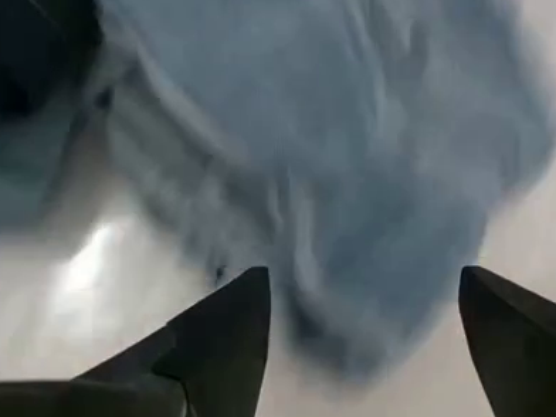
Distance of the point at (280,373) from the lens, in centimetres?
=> 25.1 centimetres
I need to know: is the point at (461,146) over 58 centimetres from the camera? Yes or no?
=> no
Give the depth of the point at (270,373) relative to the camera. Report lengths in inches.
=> 9.9 inches
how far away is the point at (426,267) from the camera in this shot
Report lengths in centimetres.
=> 27.2 centimetres
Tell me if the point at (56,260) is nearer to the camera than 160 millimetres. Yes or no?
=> no
